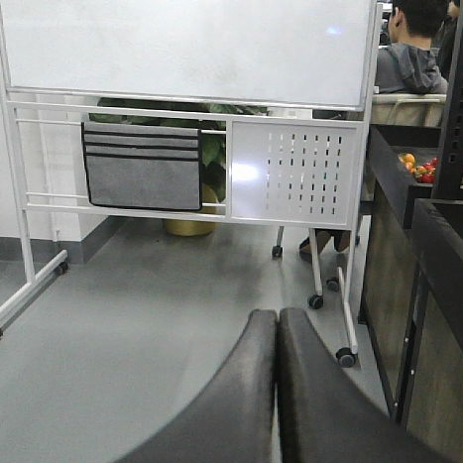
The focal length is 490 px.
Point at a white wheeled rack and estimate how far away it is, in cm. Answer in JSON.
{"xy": [293, 169], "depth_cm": 161.9}
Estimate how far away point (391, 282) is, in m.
1.56
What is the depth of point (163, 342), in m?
1.67
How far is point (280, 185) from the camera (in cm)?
164.7
